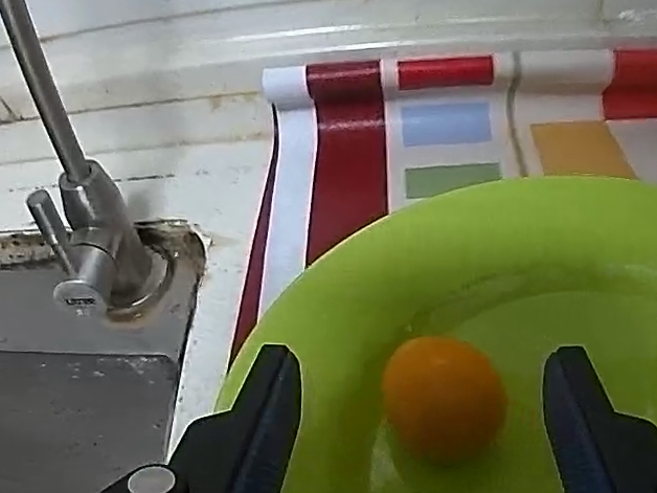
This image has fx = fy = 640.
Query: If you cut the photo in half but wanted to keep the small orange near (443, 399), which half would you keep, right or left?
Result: Right
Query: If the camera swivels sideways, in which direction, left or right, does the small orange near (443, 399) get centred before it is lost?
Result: Right
